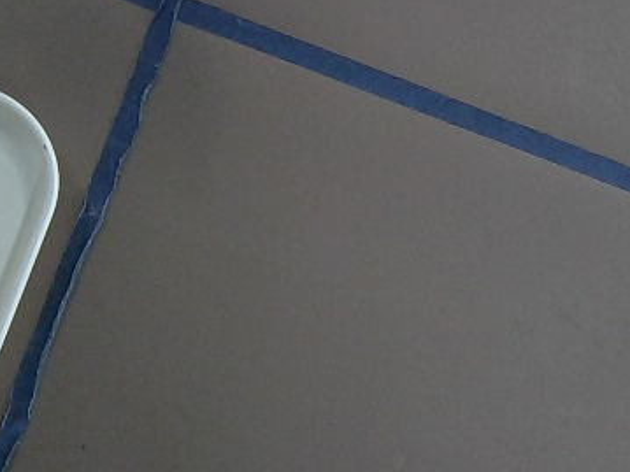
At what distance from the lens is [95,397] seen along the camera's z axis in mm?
301

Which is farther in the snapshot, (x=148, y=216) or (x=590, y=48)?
(x=590, y=48)

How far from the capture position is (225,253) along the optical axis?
309 millimetres

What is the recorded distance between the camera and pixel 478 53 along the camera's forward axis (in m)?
0.33

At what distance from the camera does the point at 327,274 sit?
0.32 metres

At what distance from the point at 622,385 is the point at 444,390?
0.07m

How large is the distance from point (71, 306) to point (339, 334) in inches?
3.95

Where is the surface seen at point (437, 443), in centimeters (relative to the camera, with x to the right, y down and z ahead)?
(4.8, 8.1, 32.0)

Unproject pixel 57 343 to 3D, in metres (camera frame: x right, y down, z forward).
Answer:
(-0.094, 0.039, 0.299)

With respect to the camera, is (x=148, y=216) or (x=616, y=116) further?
(x=616, y=116)

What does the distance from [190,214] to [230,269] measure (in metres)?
0.03

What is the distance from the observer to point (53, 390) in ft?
0.98

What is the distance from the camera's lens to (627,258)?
334 millimetres

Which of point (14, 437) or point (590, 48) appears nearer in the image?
point (14, 437)

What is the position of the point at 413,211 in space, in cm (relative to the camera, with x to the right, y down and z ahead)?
(3.9, -1.0, 32.0)

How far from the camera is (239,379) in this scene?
30.9 centimetres

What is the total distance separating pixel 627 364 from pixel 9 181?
25.0cm

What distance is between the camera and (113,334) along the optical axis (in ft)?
0.99

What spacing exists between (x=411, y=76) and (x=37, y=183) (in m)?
0.15

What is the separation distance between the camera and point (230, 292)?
1.013 feet

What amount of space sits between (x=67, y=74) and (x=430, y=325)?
0.549ft
